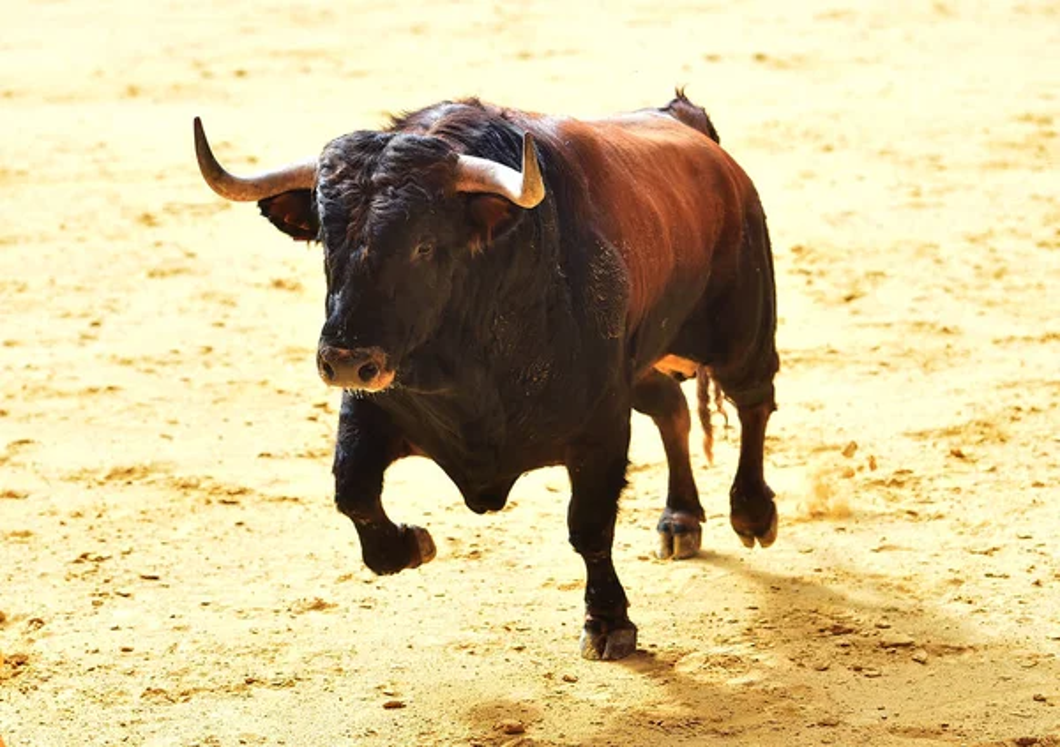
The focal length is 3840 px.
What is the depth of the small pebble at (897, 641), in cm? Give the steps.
Endpoints: (879, 640), (914, 640)
True size ≈ 10.2 cm
Size in the image = 914 − 879 = 35 px
Depth = focal length × true size / size in the image = 3840 × 10.2 / 35 = 1119.1 cm
